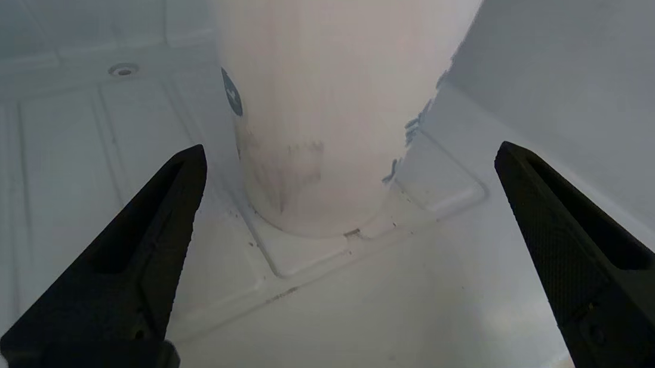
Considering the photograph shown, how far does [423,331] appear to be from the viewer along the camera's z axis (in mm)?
133

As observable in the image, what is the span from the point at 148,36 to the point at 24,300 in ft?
0.482

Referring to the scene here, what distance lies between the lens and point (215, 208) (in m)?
0.157

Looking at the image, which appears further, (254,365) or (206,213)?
(206,213)

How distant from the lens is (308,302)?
0.134 meters

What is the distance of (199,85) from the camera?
208 mm

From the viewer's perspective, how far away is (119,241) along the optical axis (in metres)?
0.079

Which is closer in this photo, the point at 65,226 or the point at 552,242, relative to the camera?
the point at 552,242

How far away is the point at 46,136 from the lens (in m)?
0.173

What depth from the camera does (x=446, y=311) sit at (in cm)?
13.9

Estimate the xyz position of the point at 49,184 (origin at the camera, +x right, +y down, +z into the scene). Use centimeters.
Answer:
(-11.4, 0.0, 15.6)

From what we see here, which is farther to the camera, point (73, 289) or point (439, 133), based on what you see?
point (439, 133)

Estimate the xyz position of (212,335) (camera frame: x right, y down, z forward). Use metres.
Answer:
(-0.036, 0.048, 0.123)

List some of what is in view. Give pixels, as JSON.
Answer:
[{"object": "cup", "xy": [332, 90]}]

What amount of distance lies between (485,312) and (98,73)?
21.5 centimetres

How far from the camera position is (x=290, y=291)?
136 millimetres

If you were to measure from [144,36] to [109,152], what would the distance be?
0.252 feet

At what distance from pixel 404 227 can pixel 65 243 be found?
12.8cm
